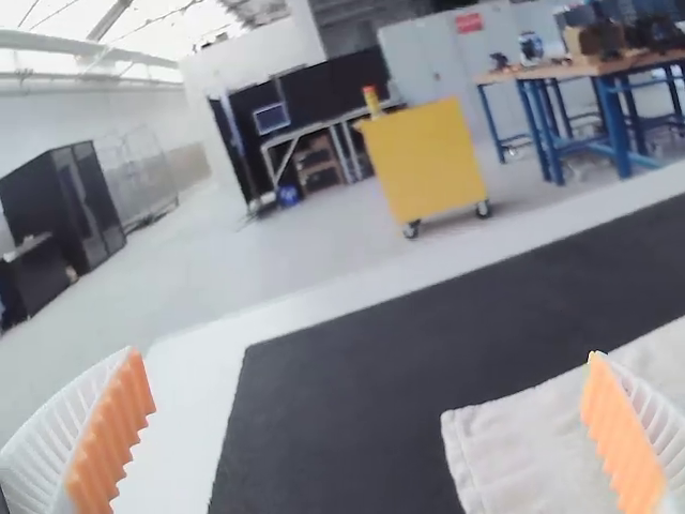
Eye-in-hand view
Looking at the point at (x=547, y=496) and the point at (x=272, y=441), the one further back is the point at (x=272, y=441).
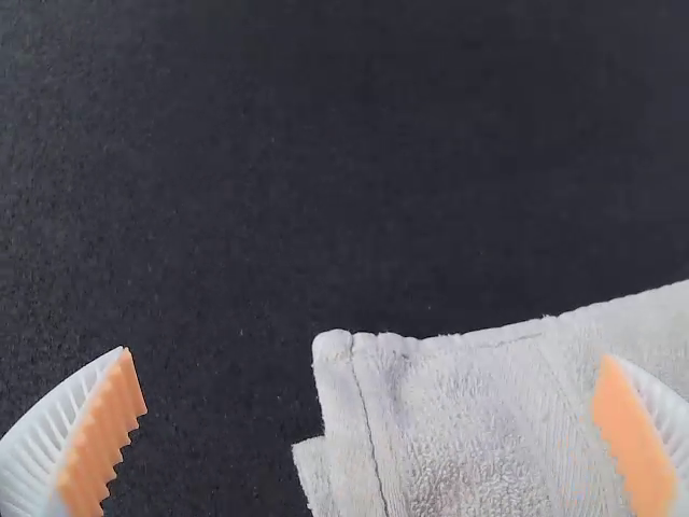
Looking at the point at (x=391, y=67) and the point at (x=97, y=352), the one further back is the point at (x=391, y=67).
